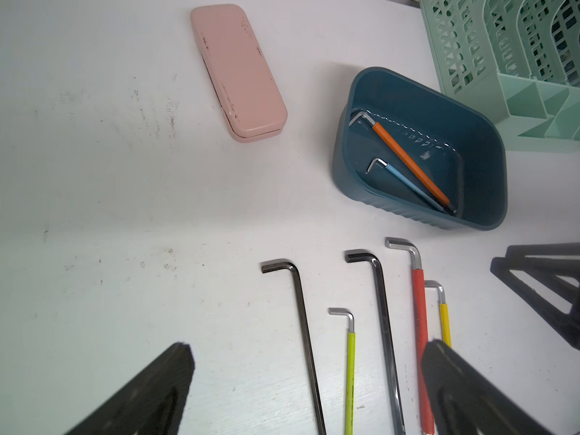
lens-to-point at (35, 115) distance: 0.270 meters
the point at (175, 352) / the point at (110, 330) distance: 0.209 meters
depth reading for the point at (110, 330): 0.245 meters
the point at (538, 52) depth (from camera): 0.394 meters
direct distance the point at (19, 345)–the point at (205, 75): 0.313 meters
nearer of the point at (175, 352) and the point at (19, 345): The point at (175, 352)
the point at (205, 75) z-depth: 0.319 meters
